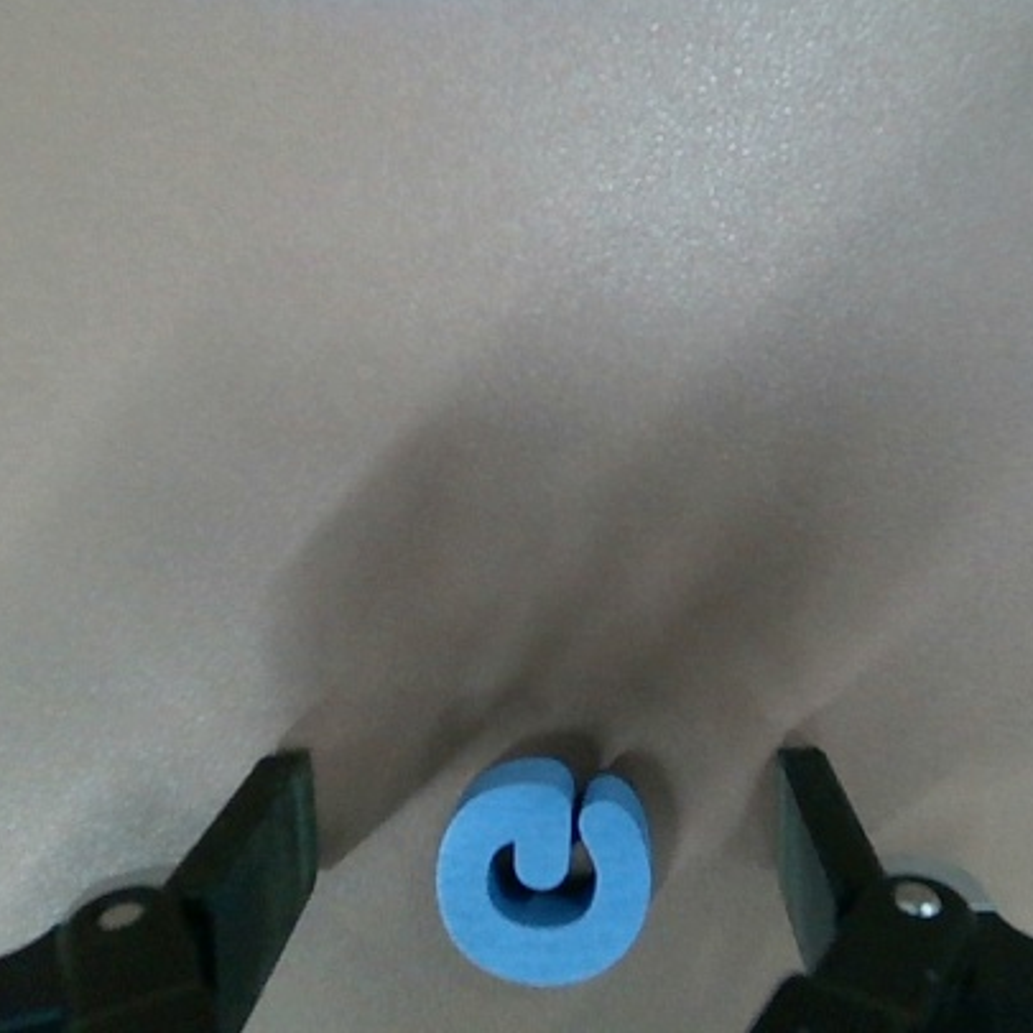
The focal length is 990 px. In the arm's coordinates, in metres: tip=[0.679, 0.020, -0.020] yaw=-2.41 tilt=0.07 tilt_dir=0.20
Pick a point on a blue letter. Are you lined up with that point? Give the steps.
Blue letter: at (547, 871)
Spot straight below the gripper: (542, 784)
Gap right in the picture ≈ 0.004 m
Gap up in the picture ≈ -0.003 m
Picture right, in the arm's axes = (cos(yaw), sin(yaw)) = (cos(-2.41), sin(-2.41)) = (-0.744, -0.668)
Picture up, in the arm's axes = (-sin(yaw), cos(yaw)) = (0.668, -0.744)
Move = gap right × picture right + gap up × picture up = 0.004 × (-0.744, -0.668) + (-0.003) × (0.668, -0.744) = (-0.005, 0.000) m
Target = tip + move = (0.679, 0.020) + (-0.005, 0.000) = (0.674, 0.020) m
Distance to move = √((-0.005)² + 0.000²) = 0.005 m
Lined up (within 0.02 m)? 0.005 < 0.02, so yes
